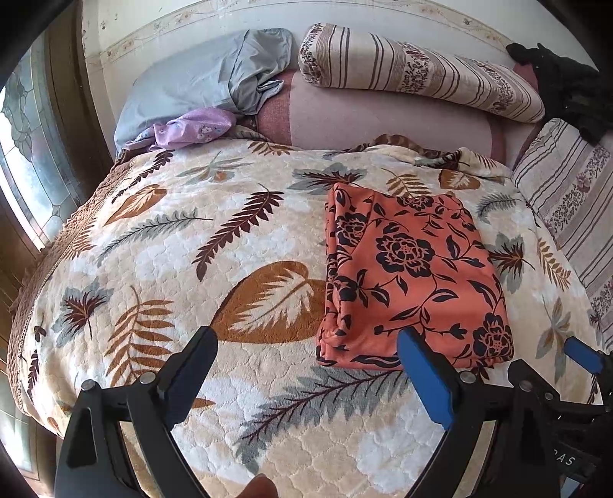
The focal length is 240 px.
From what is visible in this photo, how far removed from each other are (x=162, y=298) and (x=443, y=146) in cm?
71.8

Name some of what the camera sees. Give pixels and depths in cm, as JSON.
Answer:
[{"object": "grey pillow", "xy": [215, 77], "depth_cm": 46.8}, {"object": "blanket", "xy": [153, 268], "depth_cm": 29.6}, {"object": "crumpled lilac cloth", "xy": [191, 126], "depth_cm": 46.2}]

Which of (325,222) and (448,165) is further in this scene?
(448,165)

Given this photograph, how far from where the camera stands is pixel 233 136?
54.4cm

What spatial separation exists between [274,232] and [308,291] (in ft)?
0.378

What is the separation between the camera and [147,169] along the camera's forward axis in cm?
50.3

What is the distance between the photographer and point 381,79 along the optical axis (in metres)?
0.401

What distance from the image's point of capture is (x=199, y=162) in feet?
1.629

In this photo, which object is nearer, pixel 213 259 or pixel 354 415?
pixel 354 415

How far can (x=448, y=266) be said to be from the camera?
25.1cm

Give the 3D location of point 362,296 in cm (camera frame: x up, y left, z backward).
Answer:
(-3.1, -5.4, -21.9)

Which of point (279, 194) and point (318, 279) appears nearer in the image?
point (318, 279)

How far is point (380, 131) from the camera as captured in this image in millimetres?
519

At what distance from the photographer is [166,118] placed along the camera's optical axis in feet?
1.631

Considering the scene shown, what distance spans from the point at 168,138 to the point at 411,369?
659 mm

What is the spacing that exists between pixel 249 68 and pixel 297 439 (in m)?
0.784

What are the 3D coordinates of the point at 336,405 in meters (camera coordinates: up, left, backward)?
(-0.132, -0.029, -0.190)

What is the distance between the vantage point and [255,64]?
0.482 m
